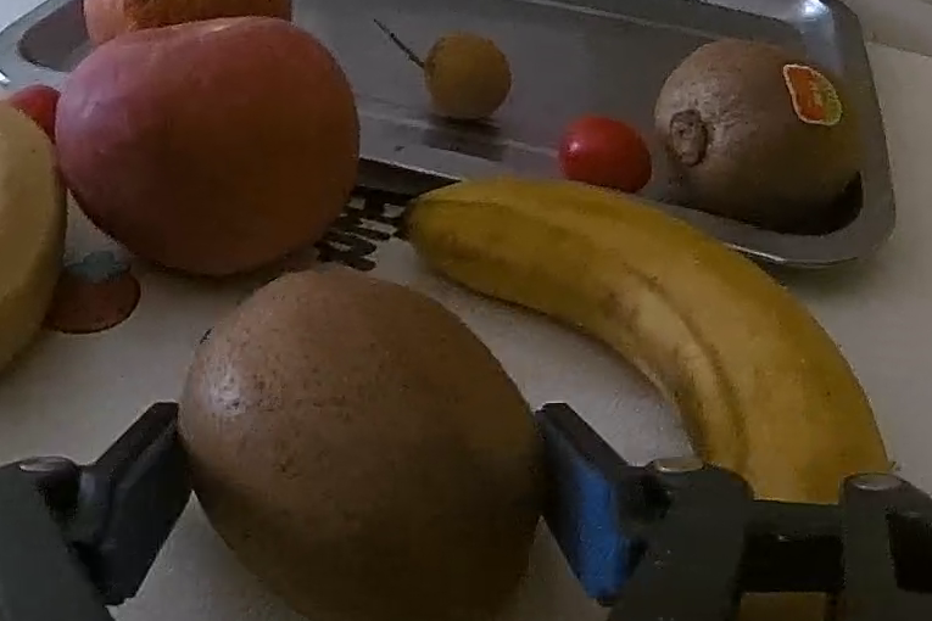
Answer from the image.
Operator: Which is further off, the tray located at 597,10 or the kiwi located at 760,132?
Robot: tray
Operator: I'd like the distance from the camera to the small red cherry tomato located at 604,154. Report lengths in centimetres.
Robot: 24.7
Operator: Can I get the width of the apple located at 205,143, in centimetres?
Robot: 7.2
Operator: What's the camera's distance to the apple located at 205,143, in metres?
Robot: 0.195
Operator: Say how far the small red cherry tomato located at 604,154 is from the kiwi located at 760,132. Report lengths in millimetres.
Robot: 45
